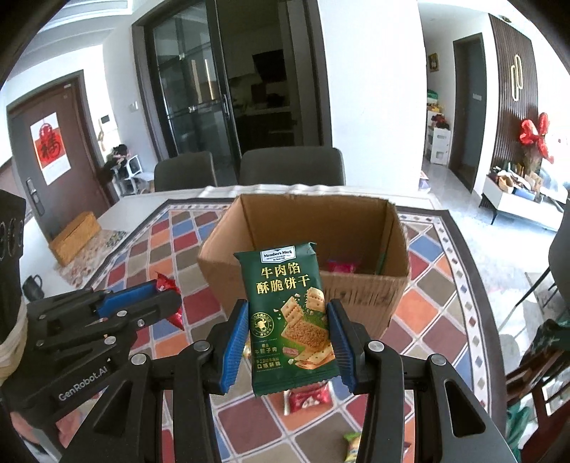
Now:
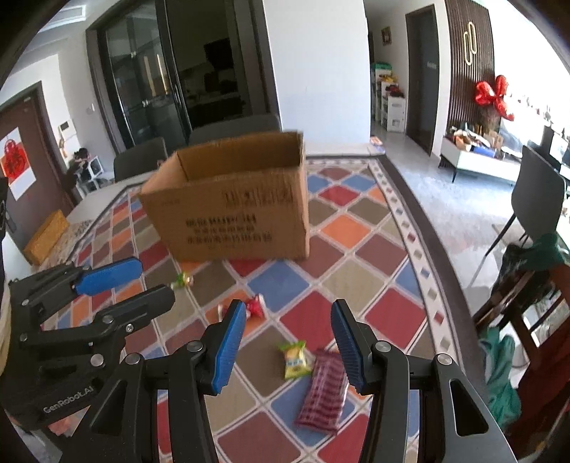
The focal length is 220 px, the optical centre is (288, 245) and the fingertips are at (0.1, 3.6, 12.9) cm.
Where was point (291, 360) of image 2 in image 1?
[356, 448]
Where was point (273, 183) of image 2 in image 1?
[377, 289]
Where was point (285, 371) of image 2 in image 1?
[348, 457]
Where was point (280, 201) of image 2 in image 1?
[376, 304]
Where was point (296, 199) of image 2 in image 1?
[393, 303]
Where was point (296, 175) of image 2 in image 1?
[405, 282]
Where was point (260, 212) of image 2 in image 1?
[351, 309]
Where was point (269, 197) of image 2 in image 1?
[367, 299]
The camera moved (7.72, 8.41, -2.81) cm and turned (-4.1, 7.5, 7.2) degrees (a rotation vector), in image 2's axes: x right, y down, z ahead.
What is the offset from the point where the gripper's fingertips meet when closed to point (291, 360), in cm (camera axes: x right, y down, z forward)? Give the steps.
Same point in image 1: (356, 448)
Lens distortion: too large to triangulate
Estimated depth ≈ 21.1 cm
Right of the camera ≈ 0.3 cm
Down from the camera ≈ 12.2 cm
Offset = (right, down, depth) - fingertips = (0.3, 12.2, 21.1) - (0.1, 3.6, 12.9) = (0.2, 8.6, 8.2) cm
Between the fingers? no
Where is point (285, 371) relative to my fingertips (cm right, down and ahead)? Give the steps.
Same point in image 1: (348, 457)
Lens distortion: too large to triangulate
Estimated depth ≈ 20.7 cm
Right of the camera ≈ -0.3 cm
Down from the camera ≈ 13.4 cm
Offset = (right, down, depth) - fingertips = (-0.3, 13.4, 20.7) - (0.1, 3.6, 12.9) = (-0.4, 9.8, 7.8) cm
Between the fingers? no
